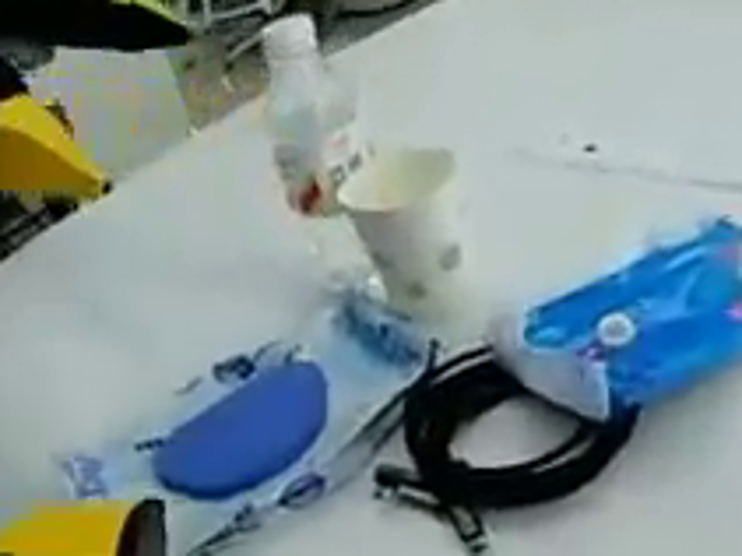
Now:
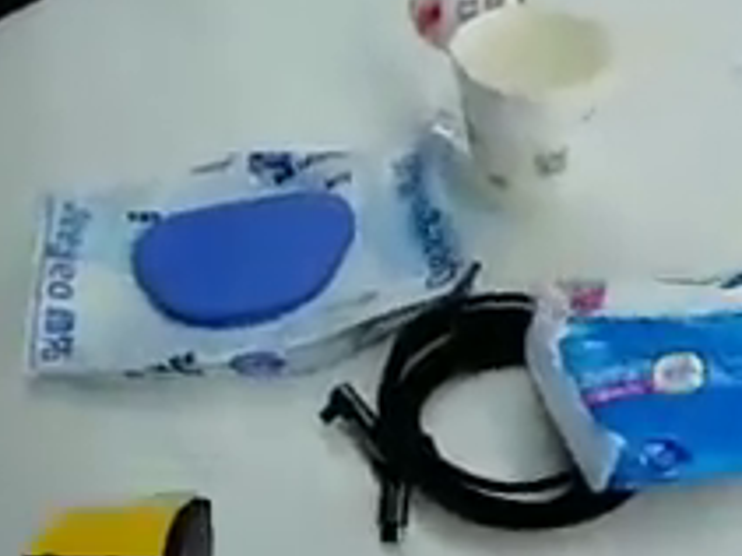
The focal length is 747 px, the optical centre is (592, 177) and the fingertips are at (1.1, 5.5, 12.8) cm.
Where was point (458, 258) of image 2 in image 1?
[418, 347]
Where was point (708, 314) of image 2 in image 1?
[617, 271]
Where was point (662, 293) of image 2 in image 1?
[577, 280]
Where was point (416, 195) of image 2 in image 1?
[360, 327]
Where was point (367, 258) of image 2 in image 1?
[346, 386]
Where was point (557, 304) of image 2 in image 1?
[511, 317]
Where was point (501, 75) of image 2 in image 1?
[390, 197]
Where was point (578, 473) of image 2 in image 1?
[589, 421]
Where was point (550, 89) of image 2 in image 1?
[430, 193]
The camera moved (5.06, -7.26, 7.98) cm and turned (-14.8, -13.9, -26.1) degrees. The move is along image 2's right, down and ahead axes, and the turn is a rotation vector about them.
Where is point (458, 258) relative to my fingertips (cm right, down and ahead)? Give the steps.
Same point in image 1: (418, 347)
Lens distortion: small
Without the rotation = (418, 347) rotated by (14.8, 13.9, 26.1) degrees = (587, 105)
Shift in y = 105 - 258 = -153 px
Pixels from centre = 105 - 177 = -72 px
Depth = (focal length * move down - pixels from centre * move ahead) / shift = (747 * (-7.26) - (-72) * 7.98) / (-153) = (-5423.22 - (-574.56)) / (-153) = -4848.66 / (-153) = 31.7 cm
Right of the camera = (x - centre x) * depth / focal length = (458 - 592) * 31.7 / 747 = -5.7 cm
Down from the camera = (y - centre y) * depth / focal length = (258 - 177) * 31.7 / 747 = 3.4 cm
Offset = (right, down, depth) - fingertips = (-5.7, 3.4, 31.7) - (1.1, 5.5, 12.8) = (-6.8, -2.1, 18.9) cm
Would the fingertips close on that exact spot? no
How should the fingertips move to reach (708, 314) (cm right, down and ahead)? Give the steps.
Same point in image 1: (617, 271)
Lens distortion: small
Without the rotation = (617, 271) rotated by (14.8, 13.9, 26.1) degrees = (796, 126)
Shift in y = 126 - 314 = -188 px
Pixels from centre = 126 - 177 = -51 px
Depth = (focal length * move down - pixels from centre * move ahead) / shift = (747 * (-7.26) - (-51) * 7.98) / (-188) = (-5423.22 - (-406.98)) / (-188) = -5016.24 / (-188) = 26.7 cm
Right of the camera = (x - centre x) * depth / focal length = (708 - 592) * 26.7 / 747 = 4.1 cm
Down from the camera = (y - centre y) * depth / focal length = (314 - 177) * 26.7 / 747 = 4.9 cm
Offset = (right, down, depth) - fingertips = (4.1, 4.9, 26.7) - (1.1, 5.5, 12.8) = (3.0, -0.6, 13.9) cm
Would the fingertips close on that exact spot? no
